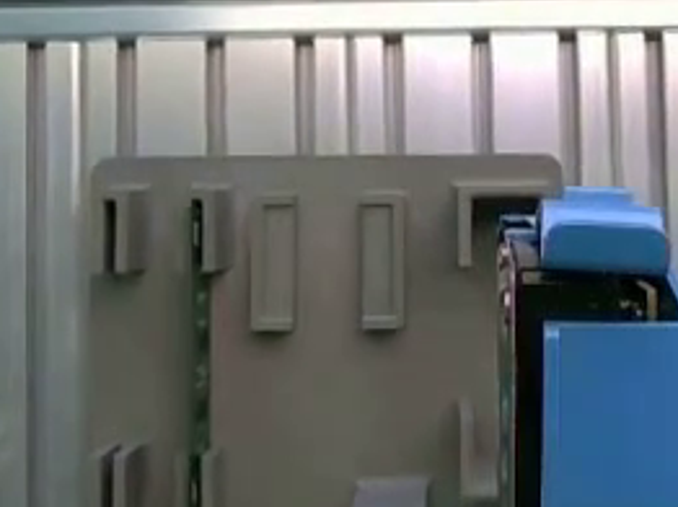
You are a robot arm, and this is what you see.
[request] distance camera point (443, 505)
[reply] ~45.5 centimetres
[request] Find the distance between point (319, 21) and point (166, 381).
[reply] ~17.0 centimetres
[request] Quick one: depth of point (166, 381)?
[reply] ~46.8 centimetres
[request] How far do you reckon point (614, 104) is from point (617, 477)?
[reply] ~35.4 centimetres
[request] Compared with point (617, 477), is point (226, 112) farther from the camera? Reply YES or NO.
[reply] YES
